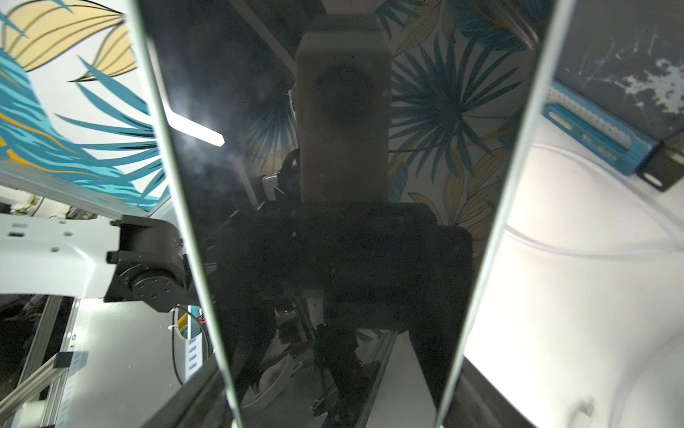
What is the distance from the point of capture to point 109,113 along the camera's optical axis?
43.5 centimetres

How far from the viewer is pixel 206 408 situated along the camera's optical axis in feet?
0.222

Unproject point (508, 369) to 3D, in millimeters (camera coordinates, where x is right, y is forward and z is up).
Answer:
(132, 183, -114)

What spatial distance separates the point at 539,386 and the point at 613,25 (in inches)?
10.42

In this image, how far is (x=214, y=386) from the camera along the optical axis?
72mm

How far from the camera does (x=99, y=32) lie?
357 millimetres

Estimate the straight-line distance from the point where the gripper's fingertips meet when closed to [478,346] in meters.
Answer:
0.164

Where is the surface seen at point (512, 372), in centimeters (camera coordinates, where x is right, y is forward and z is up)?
(13.4, 18.2, -11.5)

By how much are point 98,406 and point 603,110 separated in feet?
2.523

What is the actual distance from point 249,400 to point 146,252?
0.812 feet

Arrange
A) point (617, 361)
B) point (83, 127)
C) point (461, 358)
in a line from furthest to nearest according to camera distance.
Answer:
point (83, 127) → point (617, 361) → point (461, 358)

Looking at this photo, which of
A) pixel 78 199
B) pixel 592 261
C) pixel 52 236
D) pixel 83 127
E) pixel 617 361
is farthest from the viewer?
pixel 78 199

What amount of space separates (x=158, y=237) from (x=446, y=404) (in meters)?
0.313

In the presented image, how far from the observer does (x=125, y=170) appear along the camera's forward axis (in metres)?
0.521

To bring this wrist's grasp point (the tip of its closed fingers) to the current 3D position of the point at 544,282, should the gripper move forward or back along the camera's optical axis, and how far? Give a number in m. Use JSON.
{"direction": "forward", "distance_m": 0.096}

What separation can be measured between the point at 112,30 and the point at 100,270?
13.76 inches

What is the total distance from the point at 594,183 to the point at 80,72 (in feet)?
2.212

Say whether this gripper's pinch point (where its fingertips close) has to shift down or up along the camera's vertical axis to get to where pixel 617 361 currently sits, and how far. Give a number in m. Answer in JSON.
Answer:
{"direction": "down", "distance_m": 0.043}

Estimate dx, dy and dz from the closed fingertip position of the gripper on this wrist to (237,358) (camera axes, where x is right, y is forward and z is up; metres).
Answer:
(-0.029, -0.025, 0.010)

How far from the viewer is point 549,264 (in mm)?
194

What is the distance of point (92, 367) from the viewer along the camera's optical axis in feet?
1.568

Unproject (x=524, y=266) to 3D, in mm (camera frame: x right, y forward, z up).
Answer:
(158, 201, -44)

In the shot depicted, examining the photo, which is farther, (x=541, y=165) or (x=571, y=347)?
(x=541, y=165)

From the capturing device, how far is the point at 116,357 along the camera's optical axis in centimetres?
44.8

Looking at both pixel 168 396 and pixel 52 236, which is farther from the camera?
pixel 168 396

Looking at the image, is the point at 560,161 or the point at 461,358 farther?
the point at 560,161

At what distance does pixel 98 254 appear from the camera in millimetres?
230
